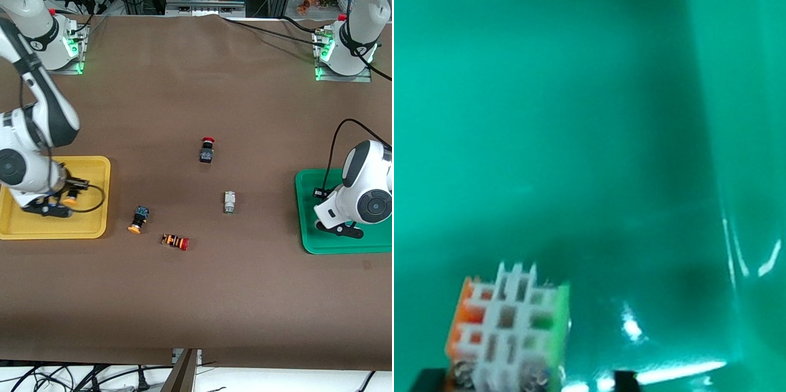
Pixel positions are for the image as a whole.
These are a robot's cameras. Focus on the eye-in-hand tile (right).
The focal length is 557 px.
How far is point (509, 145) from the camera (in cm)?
16.6
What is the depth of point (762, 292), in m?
0.17
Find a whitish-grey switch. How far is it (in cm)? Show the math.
Position in the image: (511, 335)
Opposite edges: (447, 343), (565, 357)
Span in pixels = sqrt((565 - 447)^2 + (357 - 343)^2) = 119 px
Real span: about 3.4 cm
Depth = focal length * real span / span in pixels = 557 * 3.4 / 119 = 15.9 cm
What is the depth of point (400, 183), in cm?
17.3
